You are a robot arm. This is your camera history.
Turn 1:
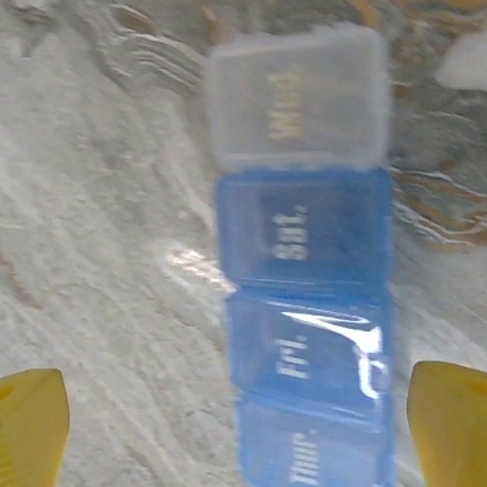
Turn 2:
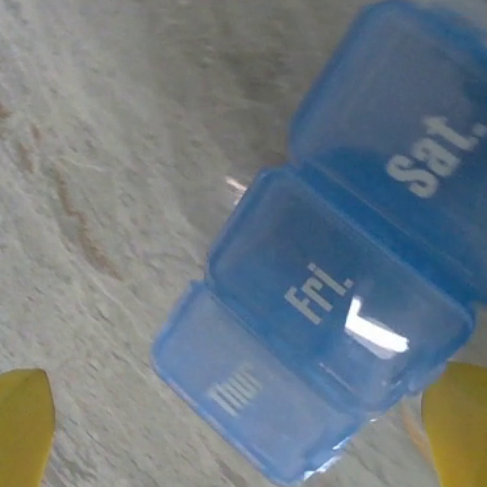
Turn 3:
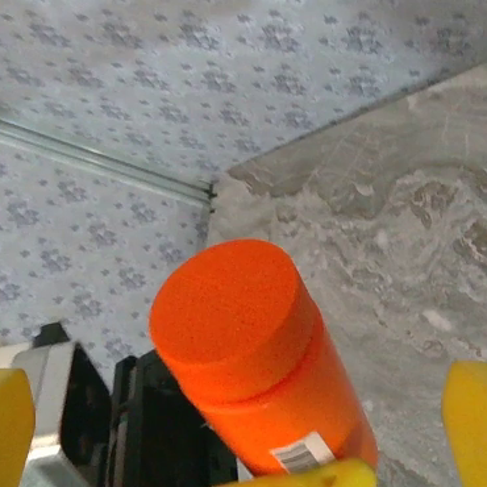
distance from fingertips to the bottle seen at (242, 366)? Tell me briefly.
That's about 50 mm.
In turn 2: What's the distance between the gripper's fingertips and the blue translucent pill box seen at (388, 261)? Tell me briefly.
It's 36 mm.
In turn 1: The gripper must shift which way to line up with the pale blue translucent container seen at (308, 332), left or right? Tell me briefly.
Right, I think.
